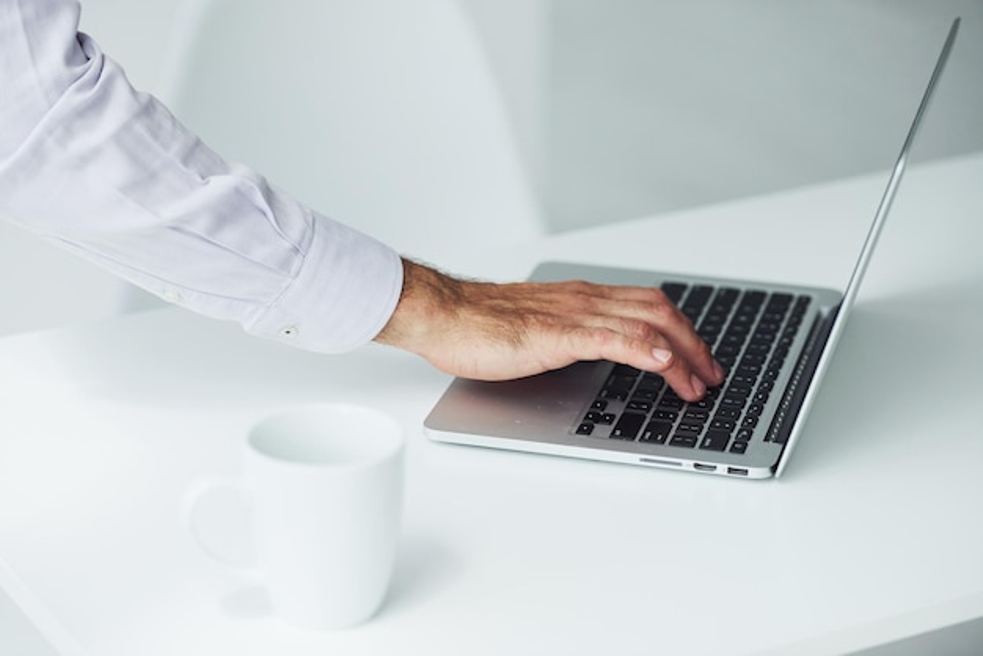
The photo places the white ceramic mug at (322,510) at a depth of four feet.
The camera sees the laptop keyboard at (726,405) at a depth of four feet.
